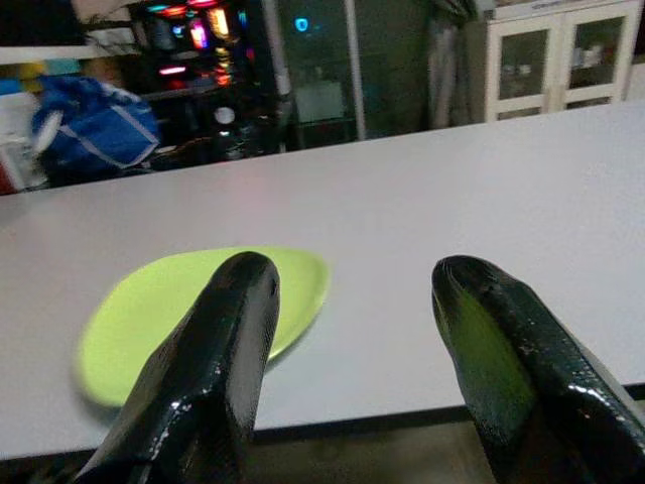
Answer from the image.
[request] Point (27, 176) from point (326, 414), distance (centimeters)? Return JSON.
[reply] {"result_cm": 103}
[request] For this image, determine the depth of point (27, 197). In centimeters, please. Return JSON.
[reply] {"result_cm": 86}
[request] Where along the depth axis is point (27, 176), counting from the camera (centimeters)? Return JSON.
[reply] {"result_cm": 97}
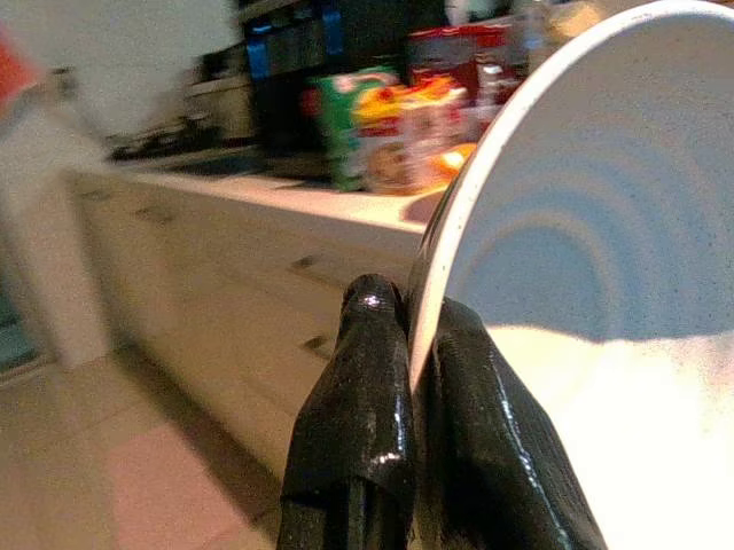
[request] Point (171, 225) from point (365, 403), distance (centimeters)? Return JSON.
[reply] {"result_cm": 107}
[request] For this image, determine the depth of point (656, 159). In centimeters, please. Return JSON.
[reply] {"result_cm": 14}
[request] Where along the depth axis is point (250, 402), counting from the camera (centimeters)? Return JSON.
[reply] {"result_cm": 106}
